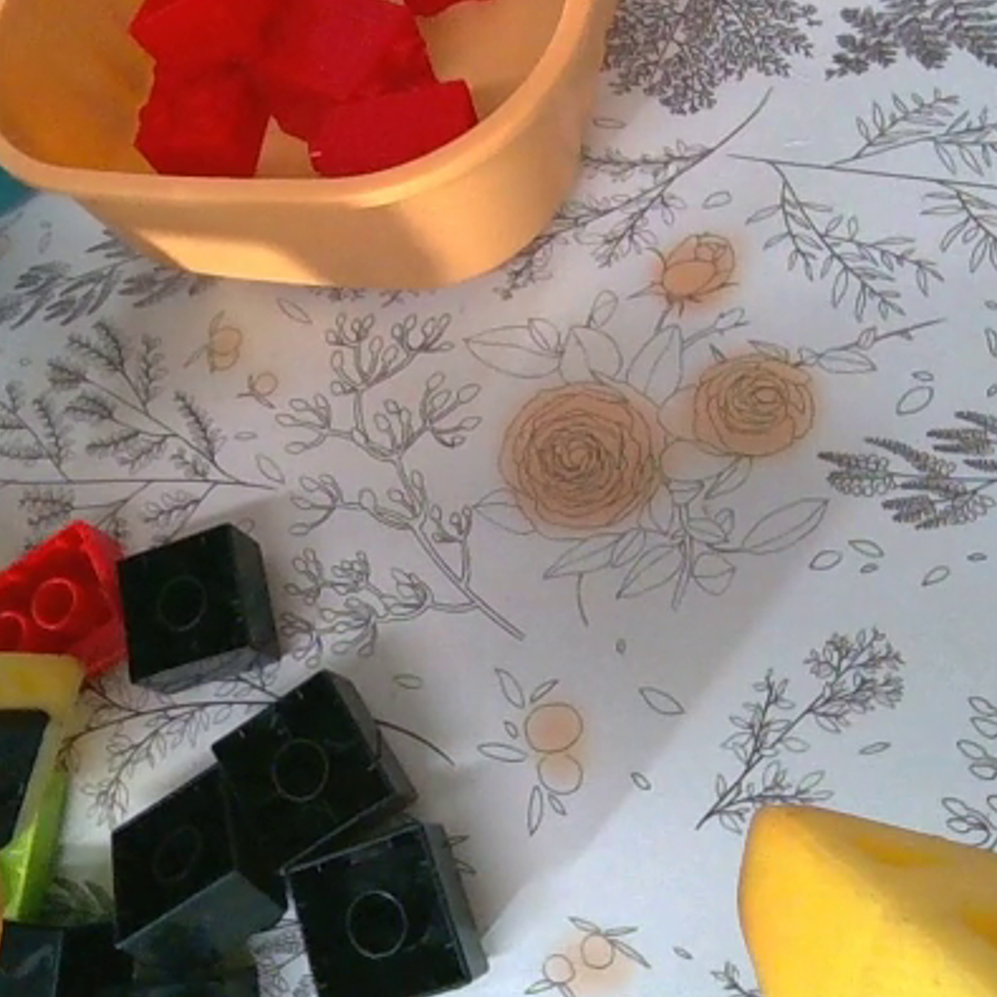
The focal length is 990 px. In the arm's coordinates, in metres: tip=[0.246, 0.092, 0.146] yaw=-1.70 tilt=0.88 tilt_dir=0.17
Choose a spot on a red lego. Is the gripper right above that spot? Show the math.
Red lego: pixel (26, 604)
Spot straight below the gripper: (572, 876)
Offset right in the picture ≈ -0.127 m
Offset up in the picture ≈ 0.066 m
Picture right, in the arm's axes = (cos(yaw), sin(yaw)) = (cos(-1.70), sin(-1.70)) = (-0.129, -0.992)
Picture up, in the arm's axes = (-sin(yaw), cos(yaw)) = (0.992, -0.129)
Move = offset right * picture right + offset up * picture up = -0.127 * (-0.129, -0.992) + 0.066 * (0.992, -0.129) = (0.082, 0.117) m
New position = tip + move = (0.246, 0.092) + (0.082, 0.117) = (0.328, 0.209) m
Distance to move = sqrt(0.082^2 + 0.117^2) = 0.143 m
Lined up (within 0.02 m)? 0.143 >= 0.02, so no
